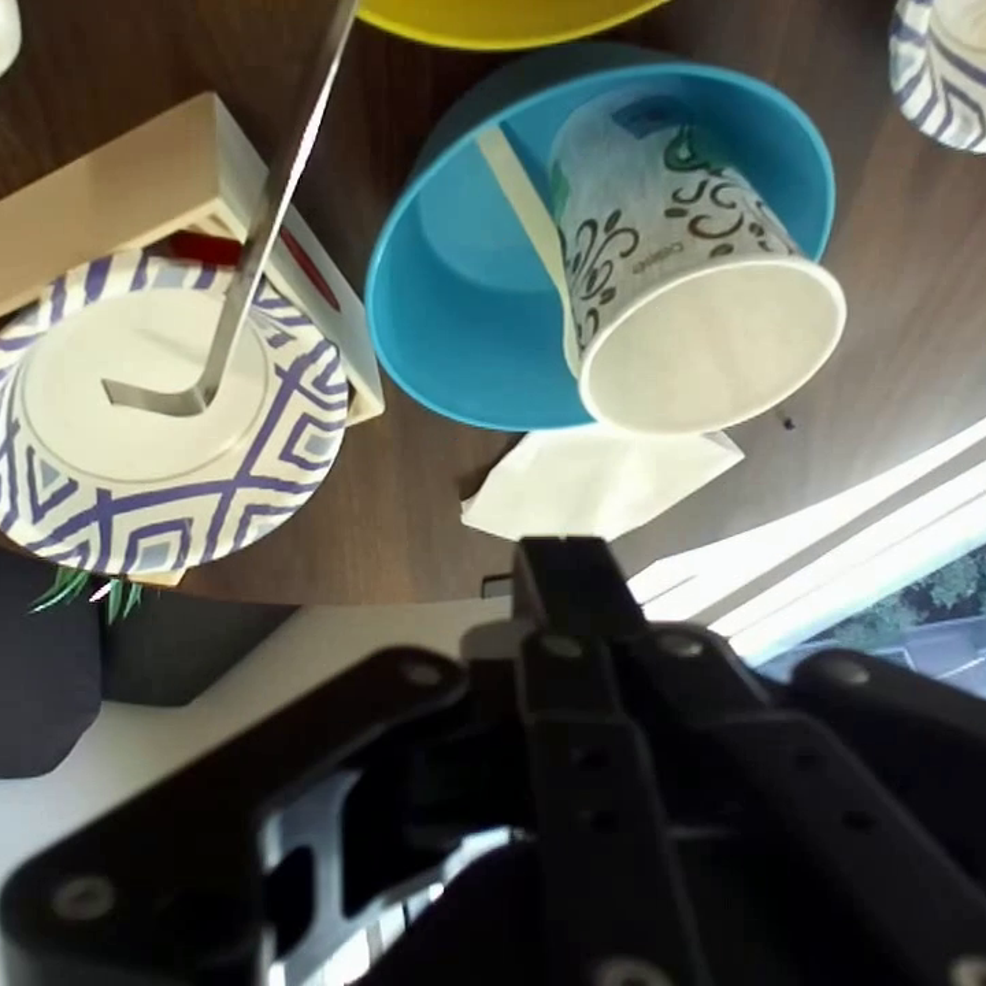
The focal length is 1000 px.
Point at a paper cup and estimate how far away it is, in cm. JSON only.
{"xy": [673, 248], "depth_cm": 31.6}
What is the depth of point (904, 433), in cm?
62.3
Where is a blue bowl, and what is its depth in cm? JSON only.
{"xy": [453, 315], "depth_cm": 44.0}
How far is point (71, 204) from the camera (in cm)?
36.7
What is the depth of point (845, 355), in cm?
54.8
